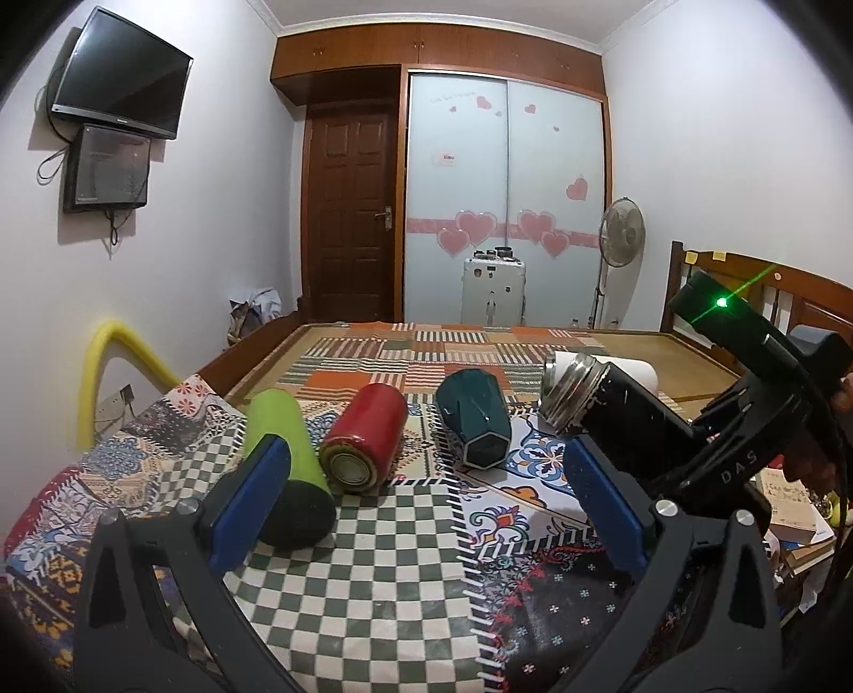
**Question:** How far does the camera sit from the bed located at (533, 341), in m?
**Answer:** 1.265

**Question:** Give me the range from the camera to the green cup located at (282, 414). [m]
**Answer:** 0.265

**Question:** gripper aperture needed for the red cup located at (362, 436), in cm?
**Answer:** 5.8

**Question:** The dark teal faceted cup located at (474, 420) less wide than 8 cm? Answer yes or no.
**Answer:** yes

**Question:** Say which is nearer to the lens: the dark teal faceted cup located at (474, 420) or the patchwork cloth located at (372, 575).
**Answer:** patchwork cloth

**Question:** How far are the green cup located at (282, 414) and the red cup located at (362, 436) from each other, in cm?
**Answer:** 8.2

